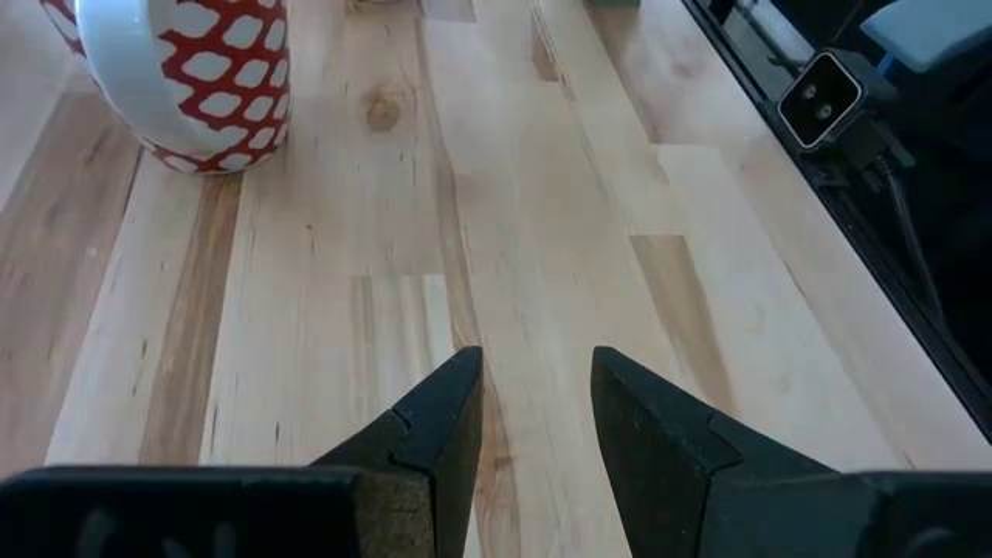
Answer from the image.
Report the red-patterned mug at (188, 78)'s offset above or below the gripper's aim line in the gripper's frame. Measure in mm. up by 64
Is the red-patterned mug at (188, 78) right of the gripper or left of it? left
Estimate depth: the red-patterned mug at (188, 78). Measure in mm. 177
